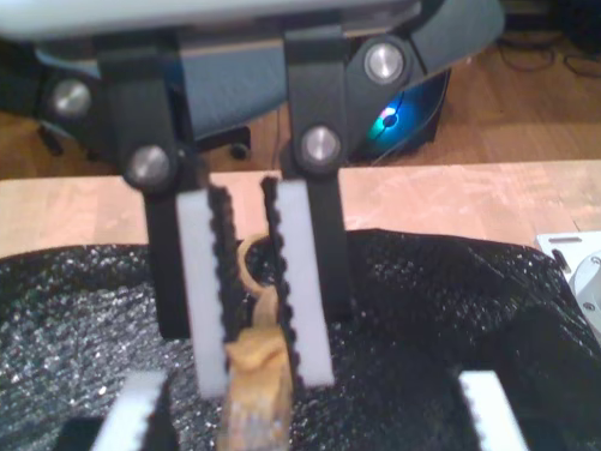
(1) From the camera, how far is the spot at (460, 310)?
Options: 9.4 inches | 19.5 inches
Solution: 19.5 inches
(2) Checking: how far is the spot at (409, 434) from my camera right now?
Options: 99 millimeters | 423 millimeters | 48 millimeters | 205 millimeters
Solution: 423 millimeters
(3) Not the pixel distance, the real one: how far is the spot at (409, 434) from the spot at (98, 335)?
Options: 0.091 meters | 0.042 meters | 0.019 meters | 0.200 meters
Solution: 0.200 meters
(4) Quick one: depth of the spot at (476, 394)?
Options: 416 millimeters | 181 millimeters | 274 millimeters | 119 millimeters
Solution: 119 millimeters
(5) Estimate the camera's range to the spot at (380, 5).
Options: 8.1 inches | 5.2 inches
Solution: 5.2 inches
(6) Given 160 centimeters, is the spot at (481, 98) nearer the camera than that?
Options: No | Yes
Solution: No
